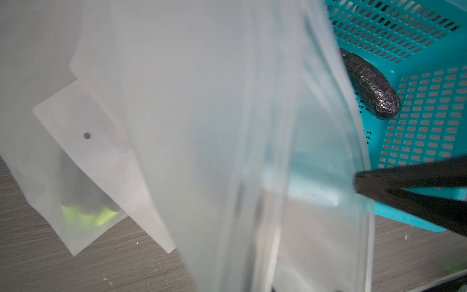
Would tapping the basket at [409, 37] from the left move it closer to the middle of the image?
No

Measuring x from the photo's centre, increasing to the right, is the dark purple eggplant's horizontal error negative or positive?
Positive

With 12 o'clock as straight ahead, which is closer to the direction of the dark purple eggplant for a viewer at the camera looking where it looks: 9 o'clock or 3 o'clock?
3 o'clock

